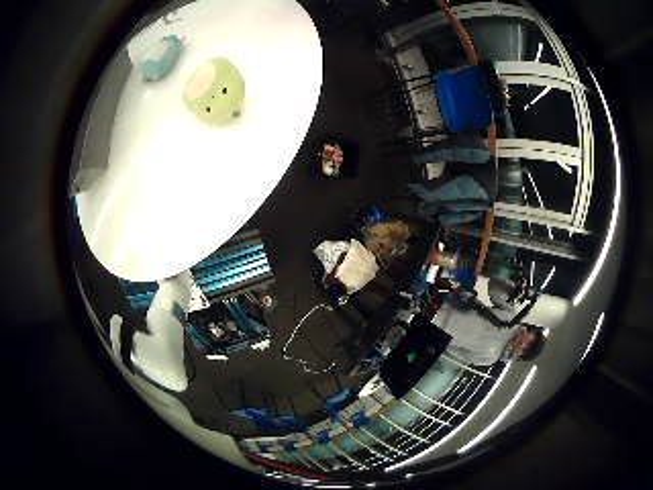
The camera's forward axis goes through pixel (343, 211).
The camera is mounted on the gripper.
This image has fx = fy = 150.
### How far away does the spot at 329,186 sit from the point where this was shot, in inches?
Approx. 50.3 in.

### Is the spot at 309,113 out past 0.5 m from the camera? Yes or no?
No.

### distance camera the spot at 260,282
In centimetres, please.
Approx. 40.0 cm.

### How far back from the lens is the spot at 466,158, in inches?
Approx. 35.4 in.

